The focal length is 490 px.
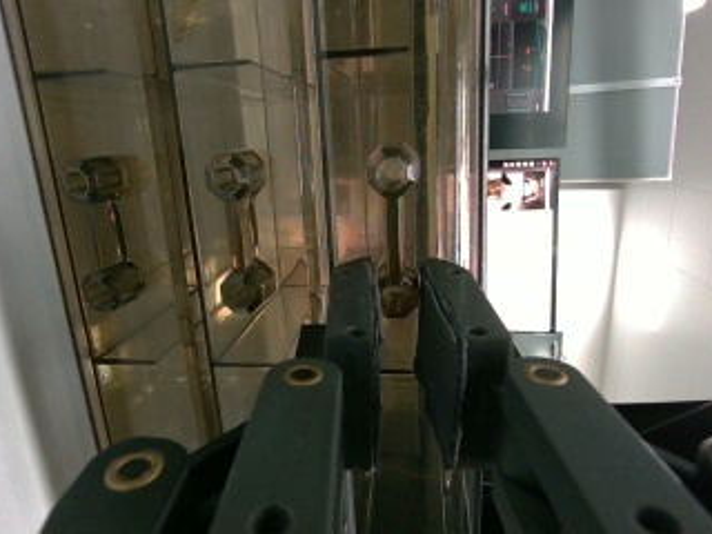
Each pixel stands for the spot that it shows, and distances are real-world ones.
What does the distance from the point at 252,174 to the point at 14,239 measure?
0.187ft

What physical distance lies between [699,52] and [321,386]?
345.8cm

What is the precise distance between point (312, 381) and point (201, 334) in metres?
0.064

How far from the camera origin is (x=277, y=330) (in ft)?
0.335

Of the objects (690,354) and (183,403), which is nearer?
(183,403)

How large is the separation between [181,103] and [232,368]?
0.212ft

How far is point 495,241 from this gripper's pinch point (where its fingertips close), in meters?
1.616

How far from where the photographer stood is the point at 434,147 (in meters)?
0.089

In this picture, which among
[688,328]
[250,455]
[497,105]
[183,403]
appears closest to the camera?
[250,455]

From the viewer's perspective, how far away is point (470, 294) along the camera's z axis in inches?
3.39

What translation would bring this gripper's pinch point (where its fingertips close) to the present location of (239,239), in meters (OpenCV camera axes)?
(-0.036, -0.013, 0.000)

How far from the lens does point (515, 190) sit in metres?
1.610

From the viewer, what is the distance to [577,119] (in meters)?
1.684

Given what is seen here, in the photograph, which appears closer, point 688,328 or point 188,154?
point 188,154

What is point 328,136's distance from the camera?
89mm

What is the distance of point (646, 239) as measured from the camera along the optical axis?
2940 mm

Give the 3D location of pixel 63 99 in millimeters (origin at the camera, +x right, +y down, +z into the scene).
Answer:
(-67, -38, 110)

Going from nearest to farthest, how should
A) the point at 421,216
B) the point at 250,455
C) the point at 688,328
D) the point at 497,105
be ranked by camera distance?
the point at 250,455 < the point at 421,216 < the point at 497,105 < the point at 688,328

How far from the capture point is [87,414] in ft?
0.433

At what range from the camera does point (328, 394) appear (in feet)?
0.212

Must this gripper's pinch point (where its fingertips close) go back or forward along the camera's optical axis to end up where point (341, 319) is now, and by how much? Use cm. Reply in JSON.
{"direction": "back", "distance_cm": 3.4}

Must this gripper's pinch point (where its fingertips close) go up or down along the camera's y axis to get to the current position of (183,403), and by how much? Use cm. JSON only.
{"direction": "down", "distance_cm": 2.9}

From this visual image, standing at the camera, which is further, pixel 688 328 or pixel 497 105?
pixel 688 328

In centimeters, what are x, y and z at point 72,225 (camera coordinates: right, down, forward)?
(-6.7, -1.0, 11.4)

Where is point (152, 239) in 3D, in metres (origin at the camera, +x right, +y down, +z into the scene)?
(-0.049, -0.007, 0.116)

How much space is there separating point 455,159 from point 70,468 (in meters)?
0.123
